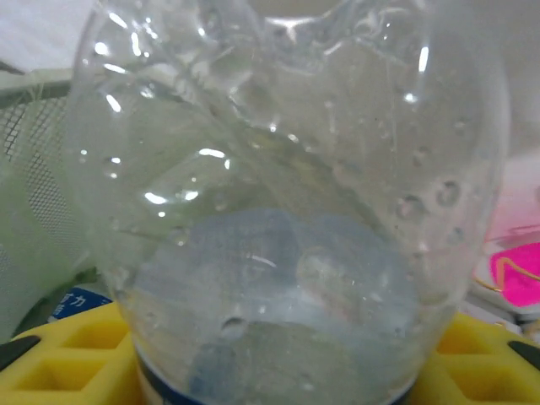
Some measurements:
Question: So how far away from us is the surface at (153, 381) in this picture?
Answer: 5.4 centimetres

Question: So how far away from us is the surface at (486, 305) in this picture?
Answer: 67.9 centimetres

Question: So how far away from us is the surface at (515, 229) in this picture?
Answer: 48.6 centimetres

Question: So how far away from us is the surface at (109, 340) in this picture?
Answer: 6.7 centimetres

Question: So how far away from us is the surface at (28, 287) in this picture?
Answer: 27.5 centimetres

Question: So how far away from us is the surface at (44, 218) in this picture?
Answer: 21.0 centimetres

